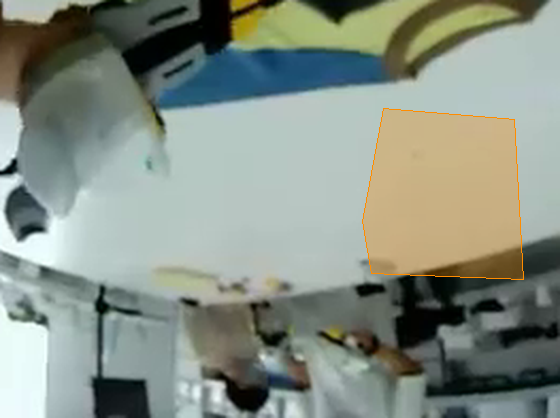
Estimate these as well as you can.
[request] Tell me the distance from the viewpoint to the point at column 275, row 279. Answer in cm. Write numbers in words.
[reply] One hundred thirty-six centimetres
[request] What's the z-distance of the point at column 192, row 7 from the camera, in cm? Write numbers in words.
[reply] Twenty-five centimetres
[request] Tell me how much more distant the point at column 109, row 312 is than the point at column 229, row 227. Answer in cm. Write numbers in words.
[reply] One hundred twenty-one centimetres
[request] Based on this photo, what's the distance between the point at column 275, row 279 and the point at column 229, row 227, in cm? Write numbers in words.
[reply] Fifty centimetres
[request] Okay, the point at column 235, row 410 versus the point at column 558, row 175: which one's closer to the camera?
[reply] The point at column 558, row 175
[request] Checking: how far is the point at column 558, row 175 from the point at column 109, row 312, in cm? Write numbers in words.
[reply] Two hundred six centimetres
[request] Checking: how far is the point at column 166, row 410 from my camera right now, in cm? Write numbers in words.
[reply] Four hundred forty-four centimetres
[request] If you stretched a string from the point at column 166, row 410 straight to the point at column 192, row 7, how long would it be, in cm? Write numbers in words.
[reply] Four hundred ninety-four centimetres
